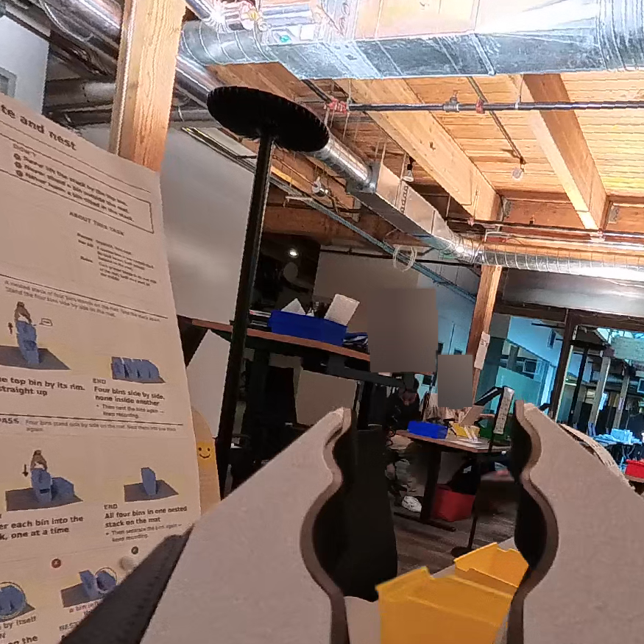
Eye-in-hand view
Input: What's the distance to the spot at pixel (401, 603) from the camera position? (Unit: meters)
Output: 0.553 m
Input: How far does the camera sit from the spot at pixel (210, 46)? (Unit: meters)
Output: 3.732 m
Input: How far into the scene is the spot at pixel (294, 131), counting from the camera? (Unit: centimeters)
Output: 233.4 cm
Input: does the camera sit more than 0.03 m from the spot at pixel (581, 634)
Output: Yes
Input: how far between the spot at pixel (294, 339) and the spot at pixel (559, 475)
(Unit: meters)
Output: 2.600 m
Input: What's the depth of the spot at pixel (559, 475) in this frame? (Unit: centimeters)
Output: 9.6 cm
